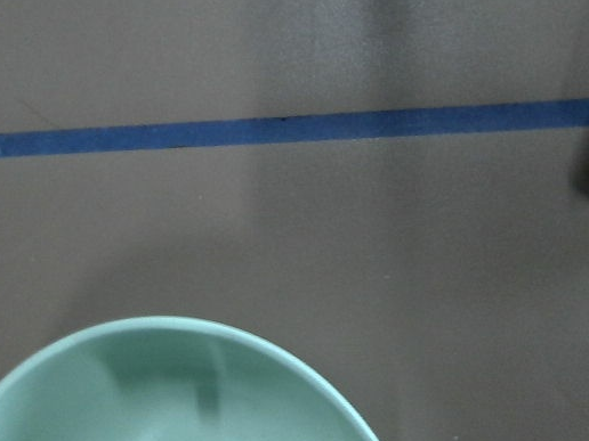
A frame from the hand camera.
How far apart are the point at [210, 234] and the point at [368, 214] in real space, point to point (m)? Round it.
about 0.06 m
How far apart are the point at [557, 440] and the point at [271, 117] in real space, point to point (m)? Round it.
about 0.15 m
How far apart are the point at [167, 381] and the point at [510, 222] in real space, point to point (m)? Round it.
about 0.13 m
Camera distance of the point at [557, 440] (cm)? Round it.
about 18 cm
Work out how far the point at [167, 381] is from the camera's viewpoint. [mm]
about 180 mm
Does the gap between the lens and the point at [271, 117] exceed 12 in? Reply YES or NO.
NO
